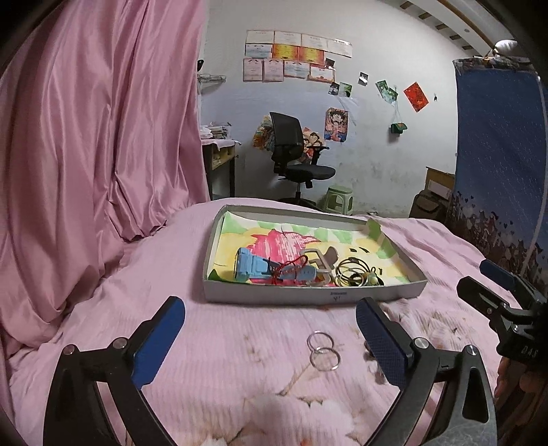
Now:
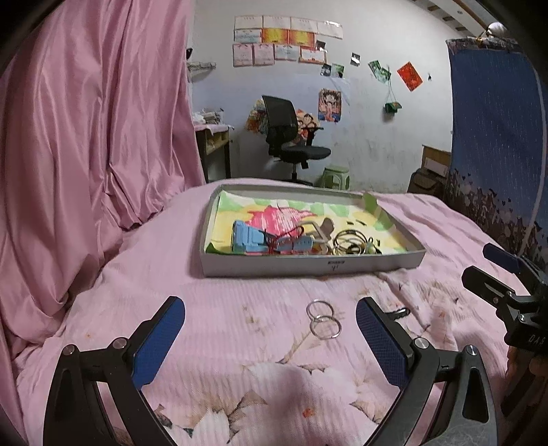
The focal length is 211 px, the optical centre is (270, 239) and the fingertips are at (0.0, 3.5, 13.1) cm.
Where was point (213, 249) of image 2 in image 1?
[216, 276]
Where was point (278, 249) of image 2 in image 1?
[281, 278]
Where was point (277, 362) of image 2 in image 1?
[277, 394]
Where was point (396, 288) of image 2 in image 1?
[396, 319]
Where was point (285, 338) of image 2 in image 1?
[285, 370]
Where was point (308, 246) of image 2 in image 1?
[311, 276]
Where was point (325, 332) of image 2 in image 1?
[324, 364]
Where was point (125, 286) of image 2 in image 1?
[125, 305]
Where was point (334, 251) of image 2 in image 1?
[337, 280]
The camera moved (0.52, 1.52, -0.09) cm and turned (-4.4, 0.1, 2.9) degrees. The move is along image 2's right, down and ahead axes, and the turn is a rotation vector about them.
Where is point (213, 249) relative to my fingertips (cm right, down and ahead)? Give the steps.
In image 1: (216, 276)
Lens distortion: too large to triangulate
Depth by eye ≈ 22.9 cm
Right of the camera ≈ -6.4 cm
Down from the camera ≈ 1.2 cm
Offset = (right, down, depth) - fingertips = (-6.4, 1.2, 22.9) - (0.0, 3.5, 13.1) = (-6.4, -2.3, 9.8) cm
Between the fingers? no
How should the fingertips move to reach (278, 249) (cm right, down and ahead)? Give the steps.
In image 1: (281, 278)
Lens distortion: small
With the camera's turn undone = (281, 278) rotated by (4.4, -0.1, -2.9) degrees = (282, 261)
Shift in y = 261 - 249 = 12 px
Pixels from centre = 261 - 239 = 22 px
Depth = (focal length · move down - pixels from centre · move ahead) / shift = (211 · 1.52 - 22 · (-0.09)) / 12 = (320.72 - (-1.98)) / 12 = 322.7 / 12 = 26.9 cm
Right of the camera = (x - centre x) · depth / focal length = (278 - 270) · 26.9 / 211 = 1.0 cm
Down from the camera = (y - centre y) · depth / focal length = (249 - 239) · 26.9 / 211 = 1.3 cm
Offset = (right, down, depth) - fingertips = (1.0, 1.3, 26.9) - (0.0, 3.5, 13.1) = (1.0, -2.2, 13.8) cm
Between the fingers? no
